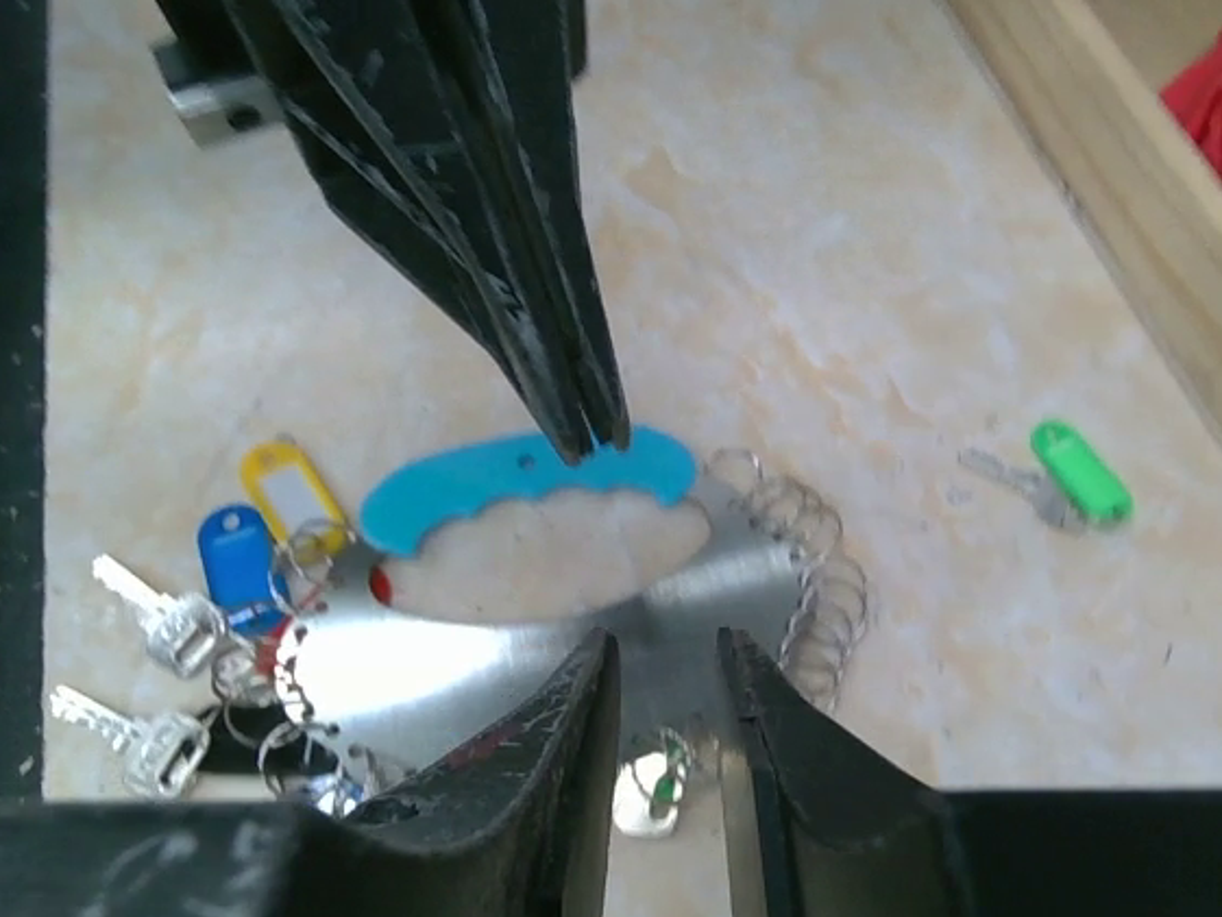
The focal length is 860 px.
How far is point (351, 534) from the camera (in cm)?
28.7
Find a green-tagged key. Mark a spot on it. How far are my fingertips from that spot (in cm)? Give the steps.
Where the fingertips would meet: pixel (673, 646), depth ~ 14.9 cm
Green-tagged key: pixel (1094, 488), depth ~ 31.9 cm
Ahead = object depth - fingertip depth = 31.9 - 14.9 = 17.0 cm
Right of the fingertips ~ 15.4 cm
Down from the fingertips ~ -3.6 cm
Distance = sqrt(ahead**2 + right**2 + down**2) = sqrt(17.0**2 + 15.4**2 + (-3.6)**2) = 23.2 cm
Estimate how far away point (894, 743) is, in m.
0.277
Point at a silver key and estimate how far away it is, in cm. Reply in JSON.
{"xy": [184, 626], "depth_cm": 26.9}
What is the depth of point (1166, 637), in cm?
30.4
